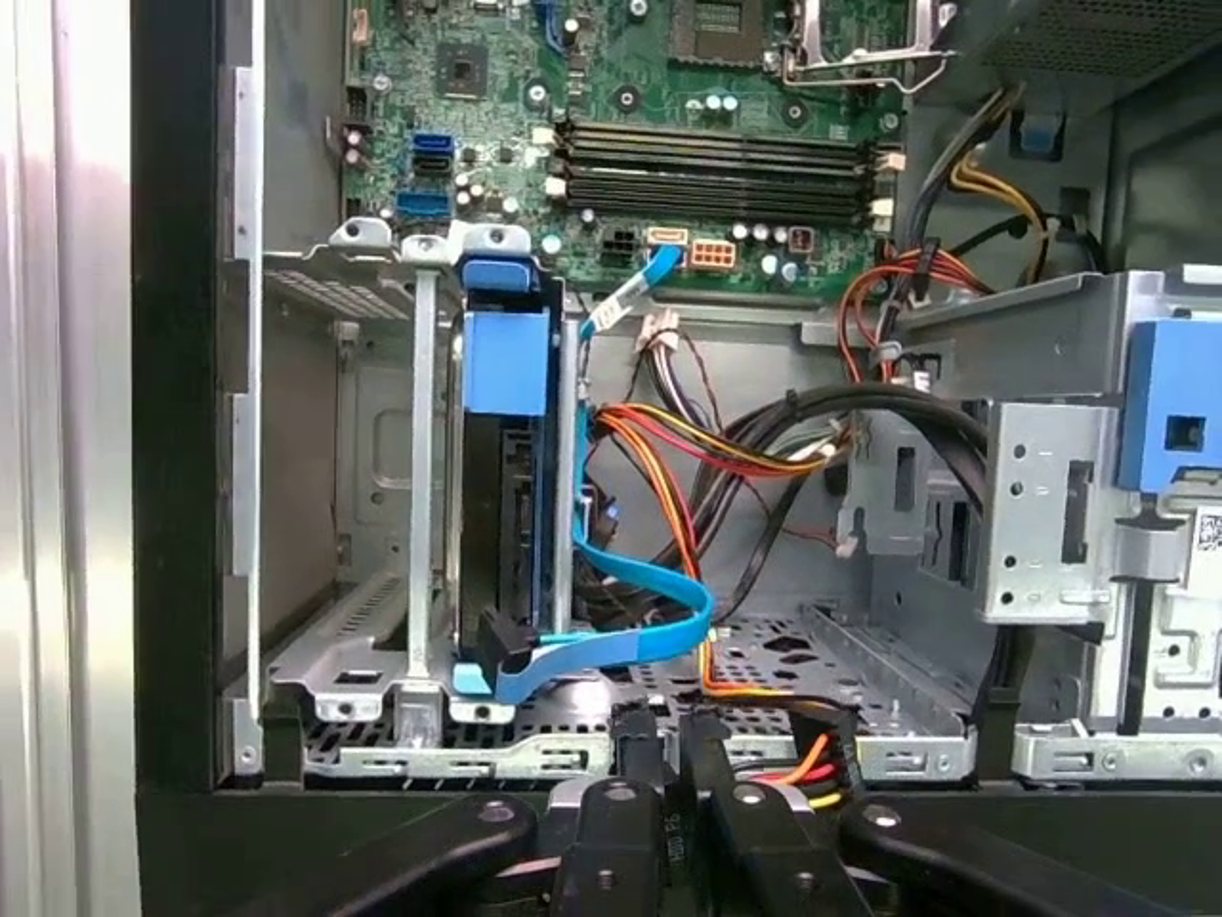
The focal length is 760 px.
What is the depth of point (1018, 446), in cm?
20.6
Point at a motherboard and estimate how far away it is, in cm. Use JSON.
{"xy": [621, 128], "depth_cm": 33.2}
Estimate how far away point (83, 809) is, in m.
0.357
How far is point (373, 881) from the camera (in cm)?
9.1
